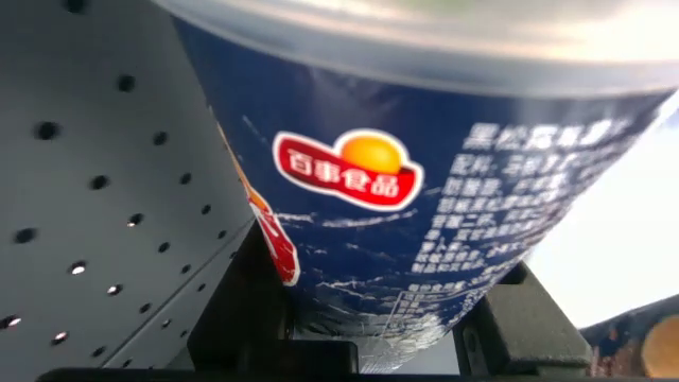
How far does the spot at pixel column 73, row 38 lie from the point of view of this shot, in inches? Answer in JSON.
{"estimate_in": 3.5}

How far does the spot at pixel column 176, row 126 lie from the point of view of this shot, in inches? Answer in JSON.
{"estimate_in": 5.1}

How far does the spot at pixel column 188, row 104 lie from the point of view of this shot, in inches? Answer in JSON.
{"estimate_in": 5.0}

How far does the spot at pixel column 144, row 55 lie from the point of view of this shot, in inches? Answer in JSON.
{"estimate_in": 4.2}

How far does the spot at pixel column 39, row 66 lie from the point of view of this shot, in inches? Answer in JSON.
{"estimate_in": 3.4}

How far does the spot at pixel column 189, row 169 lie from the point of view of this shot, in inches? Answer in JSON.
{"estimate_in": 5.7}

